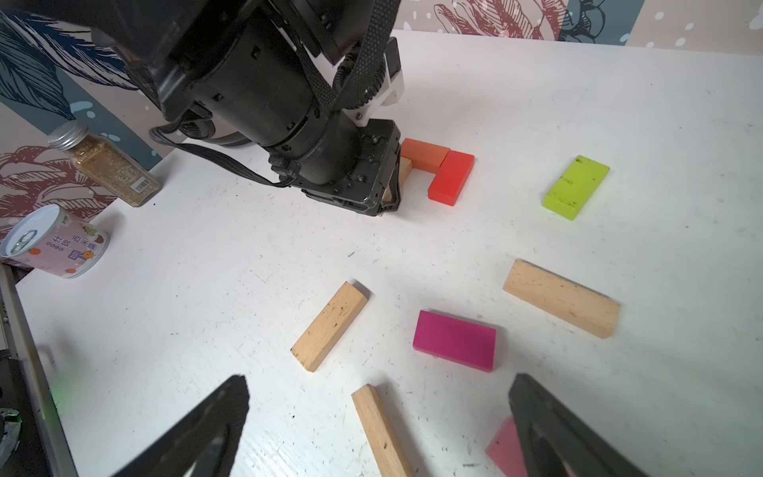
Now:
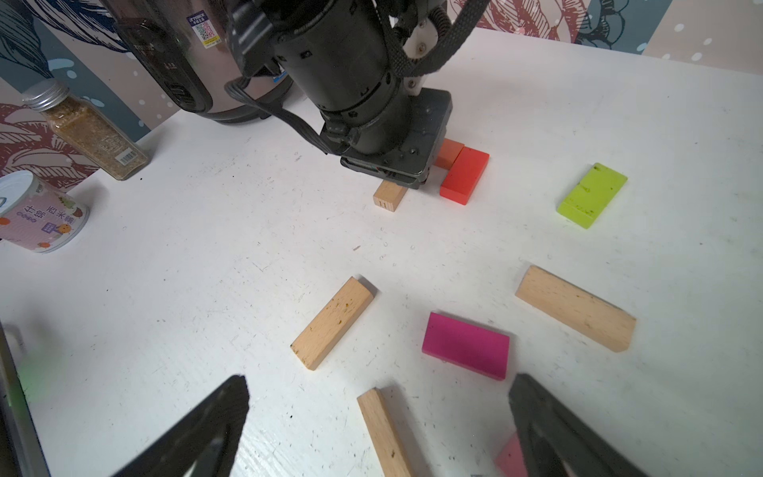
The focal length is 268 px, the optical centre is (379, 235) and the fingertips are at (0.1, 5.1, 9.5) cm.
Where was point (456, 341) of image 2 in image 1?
[446, 336]
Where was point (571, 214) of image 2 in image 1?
[556, 207]
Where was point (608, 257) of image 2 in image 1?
[593, 246]
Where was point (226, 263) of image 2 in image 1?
[232, 276]
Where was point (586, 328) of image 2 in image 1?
[571, 317]
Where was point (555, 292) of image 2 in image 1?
[540, 283]
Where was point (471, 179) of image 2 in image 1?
[457, 181]
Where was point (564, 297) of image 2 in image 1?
[549, 288]
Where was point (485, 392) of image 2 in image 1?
[475, 384]
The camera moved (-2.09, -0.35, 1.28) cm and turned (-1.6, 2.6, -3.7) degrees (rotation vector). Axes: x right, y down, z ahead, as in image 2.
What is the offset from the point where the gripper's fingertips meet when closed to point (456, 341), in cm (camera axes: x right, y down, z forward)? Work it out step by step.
Same point in image 1: (446, 336)
Lens distortion: small
Corrected for the turn = (446, 336) rotated by (1.6, -2.6, 3.7) degrees = (426, 330)
Disparity in x = 426 - 456 = -30 px
Pixels from centre = 426 - 379 = 47 px
Depth = (focal length * move right - pixels from centre * move ahead) / disparity = (268 * (-2.09) - 47 * 1.28) / (-30) = (-560.12 - 60.16) / (-30) = -620.28 / (-30) = 20.7 cm
Right of the camera: about 6.0 cm
Down from the camera: about 7.6 cm
From the fingertips = (right, down, depth) - fingertips = (6.0, 7.6, 20.7) - (0.1, 5.1, 9.5) = (5.9, 2.5, 11.2) cm
Would closing now pinch that exact spot? no
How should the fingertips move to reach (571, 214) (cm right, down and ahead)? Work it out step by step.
Same point in image 1: (556, 207)
Lens distortion: small
Corrected for the turn = (556, 207) rotated by (1.6, -2.6, 3.7) degrees = (541, 211)
Disparity in x = 541 - 571 = -30 px
Pixels from centre = 541 - 379 = 162 px
Depth = (focal length * move right - pixels from centre * move ahead) / disparity = (268 * (-2.09) - 162 * 1.28) / (-30) = (-560.12 - 207.36) / (-30) = -767.48 / (-30) = 25.6 cm
Right of the camera = (x - centre x) * depth / focal length = (571 - 379) * 25.6 / 268 = 18.3 cm
Down from the camera = (y - centre y) * depth / focal length = (214 - 235) * 25.6 / 268 = -2.0 cm
From the fingertips = (right, down, depth) - fingertips = (18.3, -2.0, 25.6) - (0.1, 5.1, 9.5) = (18.2, -7.1, 16.1) cm
Would closing now pinch that exact spot? no
